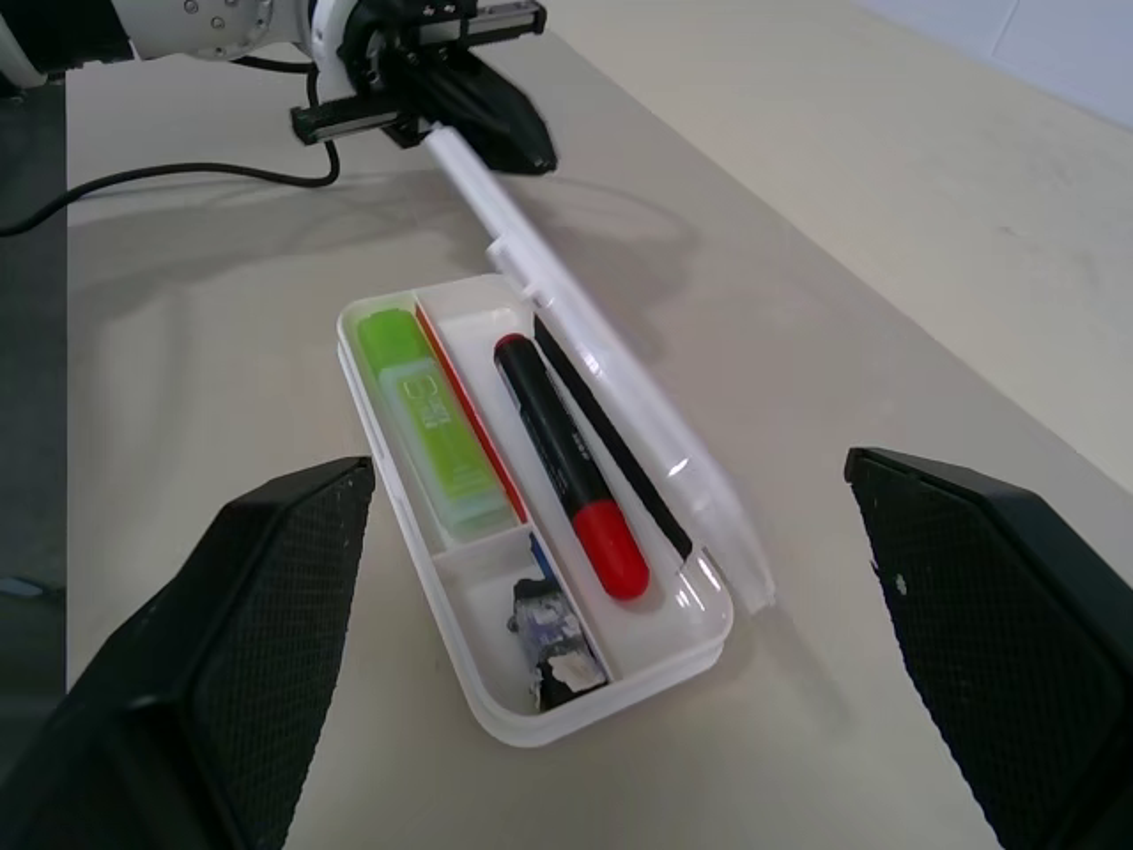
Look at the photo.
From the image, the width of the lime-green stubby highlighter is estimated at 0.03 m.
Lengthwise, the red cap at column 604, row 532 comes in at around 0.04 m.
